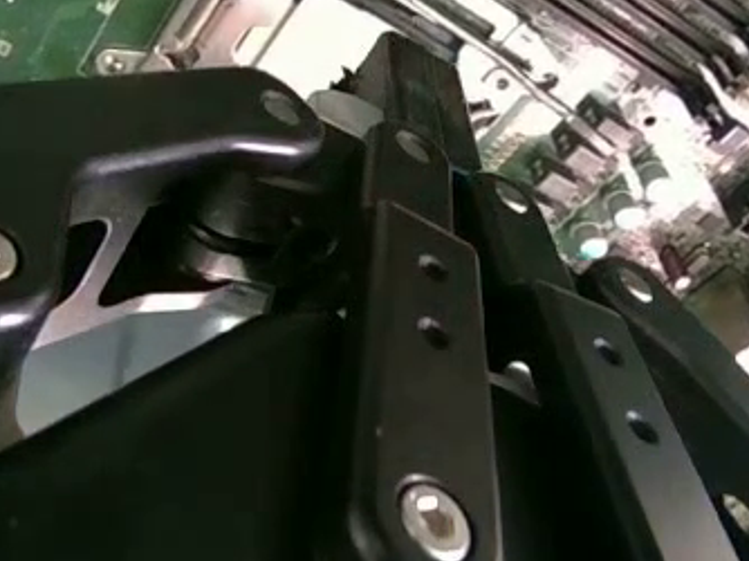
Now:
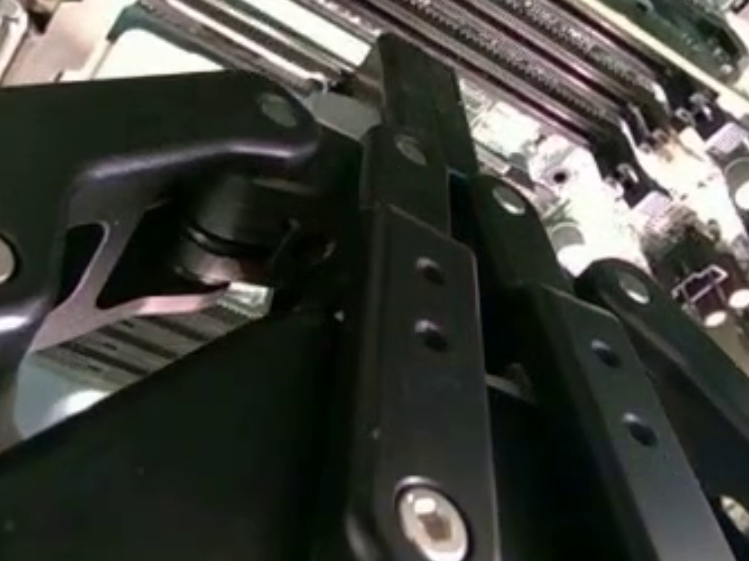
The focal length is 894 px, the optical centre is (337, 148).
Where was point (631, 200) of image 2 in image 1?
[716, 136]
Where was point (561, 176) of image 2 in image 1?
[651, 120]
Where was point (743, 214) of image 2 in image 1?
out of view
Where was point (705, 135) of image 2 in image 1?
out of view
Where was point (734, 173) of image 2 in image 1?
out of view
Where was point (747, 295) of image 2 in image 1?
out of view
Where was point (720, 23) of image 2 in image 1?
out of view
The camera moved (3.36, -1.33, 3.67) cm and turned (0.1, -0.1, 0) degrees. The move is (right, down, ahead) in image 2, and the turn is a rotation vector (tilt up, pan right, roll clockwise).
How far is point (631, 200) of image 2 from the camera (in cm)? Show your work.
Same point in image 1: (716, 136)
Lens distortion: small
Corrected for the turn = (716, 136) rotated by (-0.1, 0.1, 0) degrees = (718, 138)
Shift in x = 718 − 631 = 87 px
Pixels from centre = 718 − 337 = 381 px
Depth = (focal length × move right − pixels from centre × move ahead) / shift = (894 × 3.36 − 381 × 3.67) / 87 = (3003.84 − 1398.27) / 87 = 1605.57 / 87 = 18.5 cm
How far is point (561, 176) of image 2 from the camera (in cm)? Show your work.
Same point in image 1: (651, 120)
Lens distortion: small
Corrected for the turn = (651, 120) rotated by (-0.1, 0.1, 0) degrees = (653, 122)
Shift in x = 653 − 561 = 92 px
Pixels from centre = 653 − 337 = 316 px
Depth = (focal length × move right − pixels from centre × move ahead) / shift = (894 × 3.36 − 316 × 3.67) / 92 = (3003.84 − 1159.72) / 92 = 1844.12 / 92 = 20.0 cm
